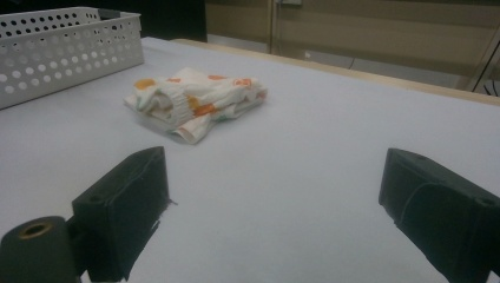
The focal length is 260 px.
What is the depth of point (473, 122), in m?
0.294
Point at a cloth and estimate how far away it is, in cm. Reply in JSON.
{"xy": [186, 101], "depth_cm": 27.3}
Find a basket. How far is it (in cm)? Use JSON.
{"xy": [68, 45], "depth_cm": 36.6}
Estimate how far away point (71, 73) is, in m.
0.380
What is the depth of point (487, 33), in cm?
122.4
